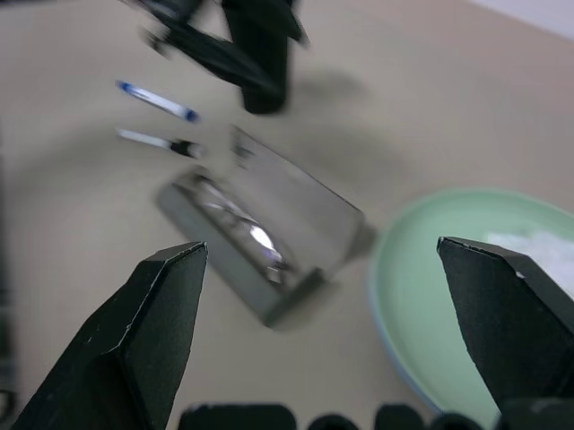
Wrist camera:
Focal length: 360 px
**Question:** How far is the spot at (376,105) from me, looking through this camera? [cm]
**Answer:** roughly 39.1 centimeters

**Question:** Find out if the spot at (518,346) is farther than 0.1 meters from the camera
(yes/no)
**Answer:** no

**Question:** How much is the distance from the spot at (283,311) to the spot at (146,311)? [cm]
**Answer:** roughly 18.4 centimeters

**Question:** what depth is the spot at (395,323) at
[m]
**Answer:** roughly 0.223 meters

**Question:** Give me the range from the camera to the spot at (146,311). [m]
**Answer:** roughly 0.066 meters

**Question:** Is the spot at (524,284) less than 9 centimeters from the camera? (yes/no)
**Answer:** yes

